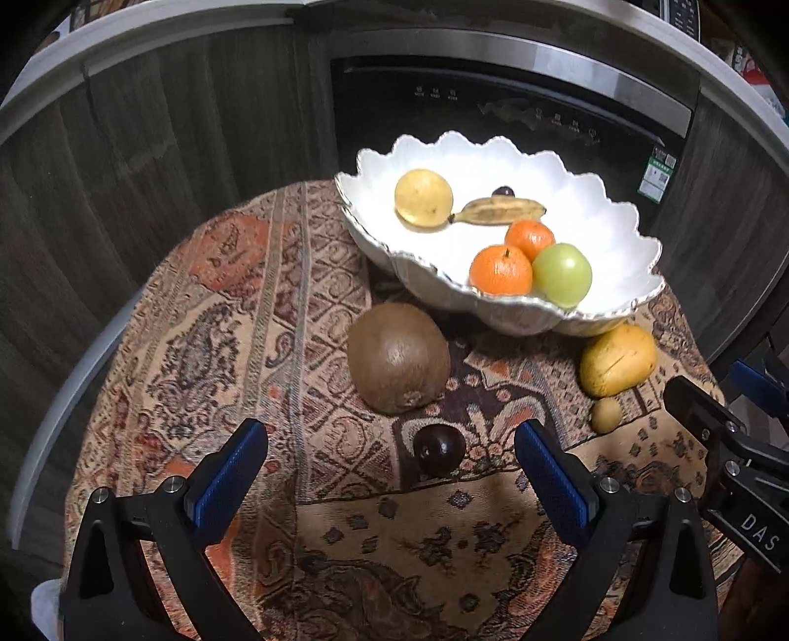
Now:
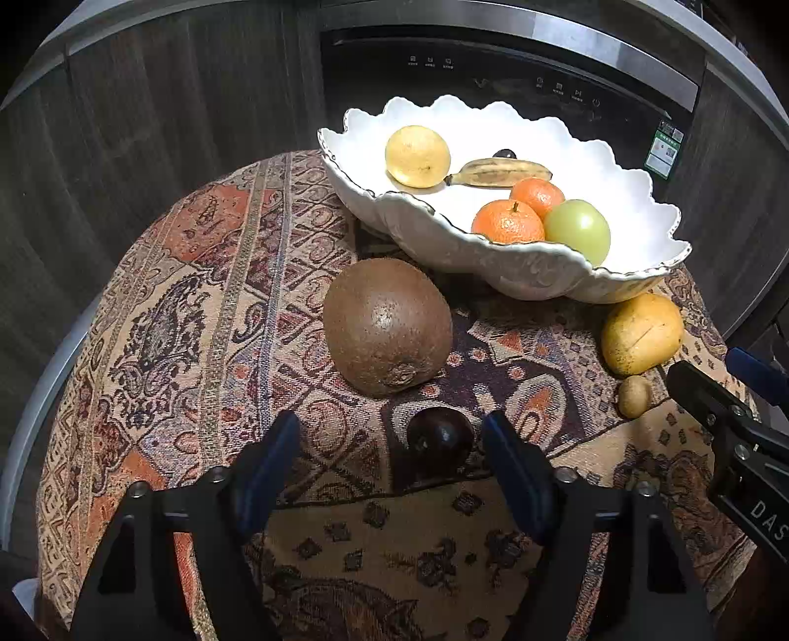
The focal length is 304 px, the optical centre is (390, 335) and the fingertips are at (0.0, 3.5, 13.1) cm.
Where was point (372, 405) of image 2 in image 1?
[385, 421]
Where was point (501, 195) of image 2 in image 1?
[498, 234]
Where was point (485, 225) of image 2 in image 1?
[480, 273]
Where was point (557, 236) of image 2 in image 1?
[543, 279]
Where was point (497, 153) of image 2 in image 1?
[496, 191]
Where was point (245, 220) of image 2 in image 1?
[267, 252]
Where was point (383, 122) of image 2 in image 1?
[393, 163]
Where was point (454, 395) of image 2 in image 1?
[451, 413]
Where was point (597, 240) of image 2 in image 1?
[579, 280]
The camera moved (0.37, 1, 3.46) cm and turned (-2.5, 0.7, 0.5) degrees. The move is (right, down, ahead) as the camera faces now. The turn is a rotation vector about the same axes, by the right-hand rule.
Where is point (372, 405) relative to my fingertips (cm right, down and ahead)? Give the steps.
Same point in image 1: (385, 421)
Lens distortion: small
Corrected for the turn = (385, 421) rotated by (2.5, -0.7, -0.5) degrees = (382, 407)
Disparity in x = 382 - 372 = 10 px
Pixels from centre = 382 - 390 = -8 px
Depth = (focal length × move right - pixels from centre × move ahead) / disparity = (304 × 0.37 - (-8) × 3.46) / 10 = (112.48 - (-27.68)) / 10 = 140.16 / 10 = 14.0 cm
Right of the camera = (x - centre x) × depth / focal length = (372 - 390) × 14.0 / 304 = -0.8 cm
Down from the camera = (y - centre y) × depth / focal length = (405 - 335) × 14.0 / 304 = 3.2 cm
Offset = (right, down, depth) - fingertips = (-0.8, 3.2, 14.0) - (0.0, 3.5, 13.1) = (-0.8, -0.3, 0.9) cm
If I closed now, would that point be between the fingertips? maybe
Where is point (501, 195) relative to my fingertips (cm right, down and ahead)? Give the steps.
Same point in image 1: (498, 234)
Lens distortion: too large to triangulate
Estimated depth ≈ 23.7 cm
Right of the camera ≈ 9.9 cm
Down from the camera ≈ -12.5 cm
Offset = (right, down, depth) - fingertips = (9.9, -12.5, 23.7) - (0.0, 3.5, 13.1) = (9.9, -16.0, 10.6) cm
If I closed now, would that point be between the fingertips? no
